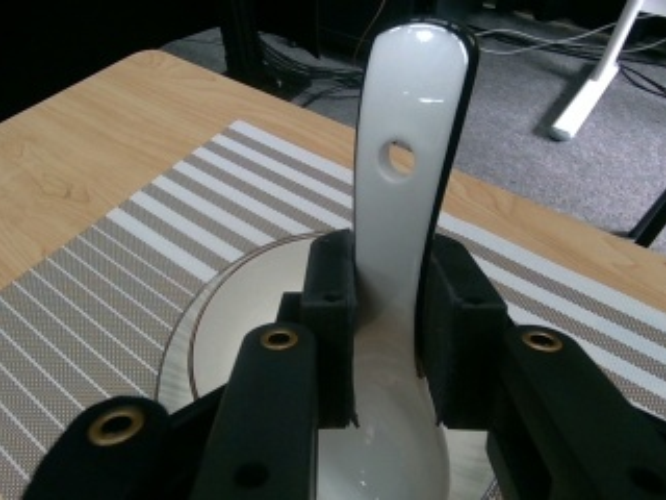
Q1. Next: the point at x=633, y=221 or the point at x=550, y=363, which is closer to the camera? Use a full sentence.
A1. Out of the point at x=633, y=221 and the point at x=550, y=363, closest to the camera is the point at x=550, y=363.

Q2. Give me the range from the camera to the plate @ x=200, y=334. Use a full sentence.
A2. Relative to the camera, the plate @ x=200, y=334 sits at a depth of 0.202 m.

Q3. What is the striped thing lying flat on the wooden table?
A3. A placemat

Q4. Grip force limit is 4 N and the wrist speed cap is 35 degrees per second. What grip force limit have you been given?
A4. 4 N

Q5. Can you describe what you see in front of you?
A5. My black gripper is holding a white spoon upright over a plate on a striped placemat, on a wooden table with a grey carpeted floor beyond.

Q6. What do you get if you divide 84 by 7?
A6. 84 divided by 7 is 12.

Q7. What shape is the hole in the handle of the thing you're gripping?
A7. Round

